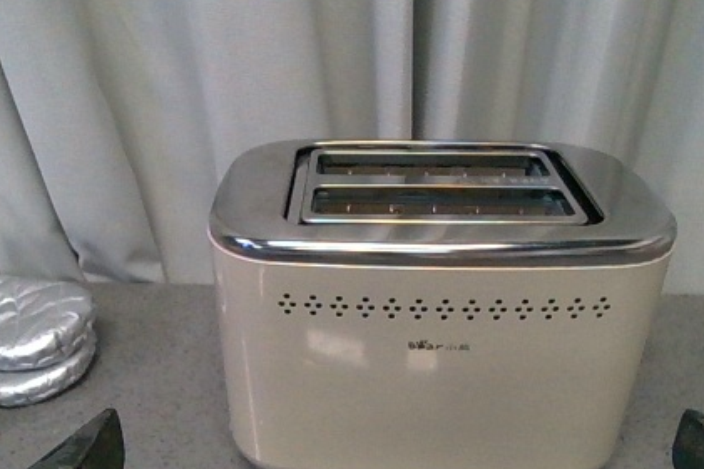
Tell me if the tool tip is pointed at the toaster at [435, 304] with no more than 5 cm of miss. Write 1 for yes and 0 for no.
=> 0
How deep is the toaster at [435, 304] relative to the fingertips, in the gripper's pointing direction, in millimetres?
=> Approx. 203 mm
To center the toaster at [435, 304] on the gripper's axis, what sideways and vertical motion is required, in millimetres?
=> 44 mm right / 106 mm down
